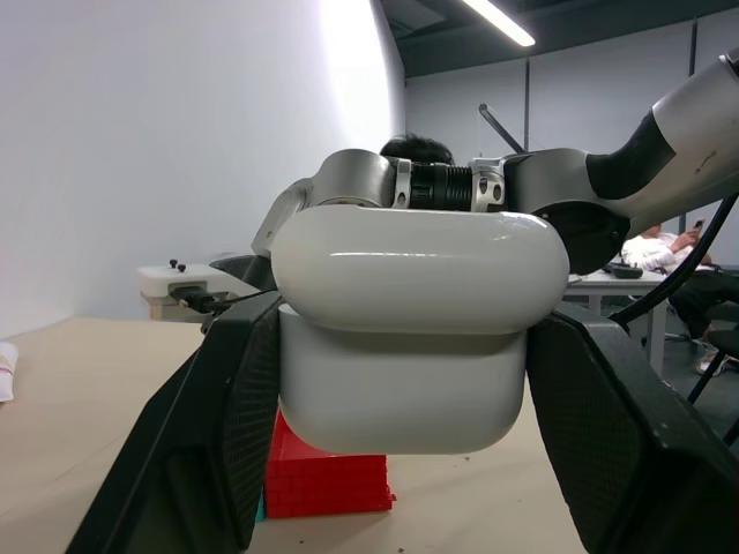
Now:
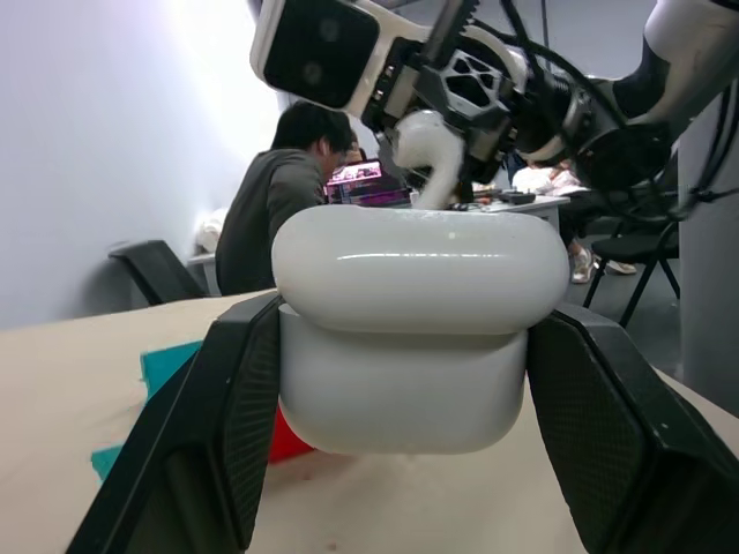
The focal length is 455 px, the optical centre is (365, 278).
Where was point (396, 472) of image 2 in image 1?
out of view
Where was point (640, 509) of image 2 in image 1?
on the gripper
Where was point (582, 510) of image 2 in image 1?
on the gripper
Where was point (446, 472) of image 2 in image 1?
out of view
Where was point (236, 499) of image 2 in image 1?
on the gripper
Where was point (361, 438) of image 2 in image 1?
moved
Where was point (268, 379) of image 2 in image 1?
on the gripper
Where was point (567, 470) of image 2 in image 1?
on the gripper
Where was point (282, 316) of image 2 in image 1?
on the gripper
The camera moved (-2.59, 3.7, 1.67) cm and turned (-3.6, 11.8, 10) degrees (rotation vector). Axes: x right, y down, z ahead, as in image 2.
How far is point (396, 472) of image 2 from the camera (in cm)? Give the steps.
Match in image 1: out of view, so can't triangulate
Estimated depth ≈ 24.0 cm
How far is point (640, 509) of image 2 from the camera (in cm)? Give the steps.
Match in image 1: it moves with the camera, so can't triangulate
Estimated depth ≈ 6.1 cm
